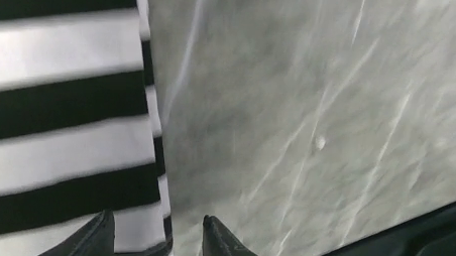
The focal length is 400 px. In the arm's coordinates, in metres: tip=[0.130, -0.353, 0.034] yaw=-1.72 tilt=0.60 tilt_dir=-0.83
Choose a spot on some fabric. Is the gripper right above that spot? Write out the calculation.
Fabric: at (5, 115)
Where the gripper would land: (138, 196)
Offset right in the picture ≈ -0.047 m
Offset up in the picture ≈ 0.041 m
Picture right, in the arm's axes = (cos(yaw), sin(yaw)) = (cos(-1.72), sin(-1.72)) = (-0.149, -0.989)
Picture up, in the arm's axes = (-sin(yaw), cos(yaw)) = (0.989, -0.149)
Move = offset right * picture right + offset up * picture up = -0.047 * (-0.149, -0.989) + 0.041 * (0.989, -0.149) = (0.048, 0.040) m
Goal = tip + move = (0.130, -0.353) + (0.048, 0.040) = (0.178, -0.313) m
Distance to move = sqrt(0.048^2 + 0.040^2) = 0.062 m
Lined up (within 0.02 m)? 0.062 >= 0.02, so no
